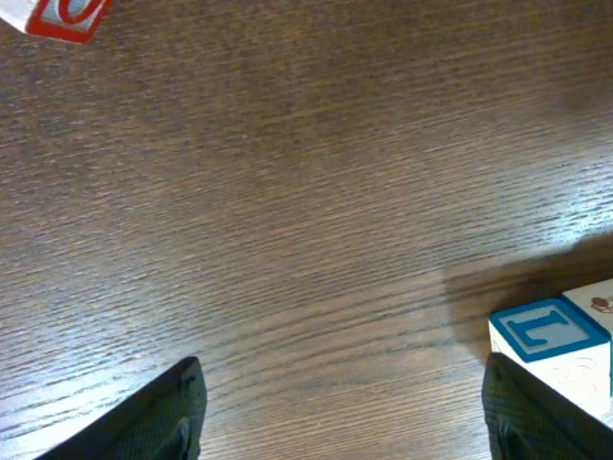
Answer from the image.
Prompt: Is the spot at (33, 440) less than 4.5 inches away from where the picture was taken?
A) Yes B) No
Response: B)

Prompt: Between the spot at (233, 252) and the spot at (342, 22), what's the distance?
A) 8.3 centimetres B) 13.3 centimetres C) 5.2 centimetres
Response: A)

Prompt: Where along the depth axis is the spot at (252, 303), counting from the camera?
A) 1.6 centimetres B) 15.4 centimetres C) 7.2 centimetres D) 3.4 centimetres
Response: B)

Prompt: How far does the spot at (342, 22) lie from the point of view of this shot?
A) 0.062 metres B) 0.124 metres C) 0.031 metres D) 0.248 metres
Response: B)

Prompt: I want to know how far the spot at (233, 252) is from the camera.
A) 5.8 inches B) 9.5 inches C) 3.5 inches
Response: A)

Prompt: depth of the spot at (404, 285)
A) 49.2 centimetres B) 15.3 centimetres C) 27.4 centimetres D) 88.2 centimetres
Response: B)

